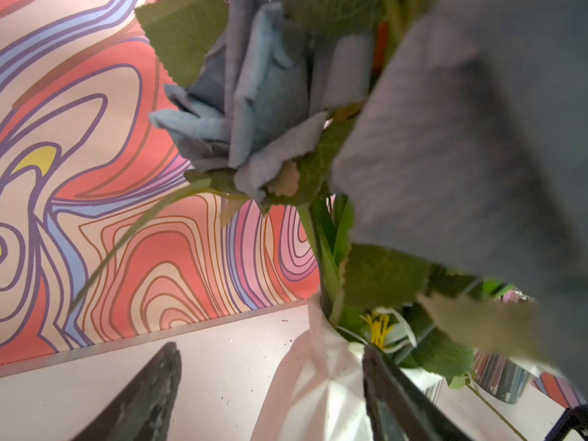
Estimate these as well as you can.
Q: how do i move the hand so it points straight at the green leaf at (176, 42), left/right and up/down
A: I'd say 3.8 cm to the left and 10.3 cm up.
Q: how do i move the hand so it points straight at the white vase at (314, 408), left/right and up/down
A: I'd say 2.3 cm to the right and 4.8 cm down.
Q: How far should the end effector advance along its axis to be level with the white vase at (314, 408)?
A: Still 0.7 cm.
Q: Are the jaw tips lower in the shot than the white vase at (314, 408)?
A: No.
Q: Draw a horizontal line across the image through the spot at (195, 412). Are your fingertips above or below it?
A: In the image, the fingertips are above the spot at (195, 412).
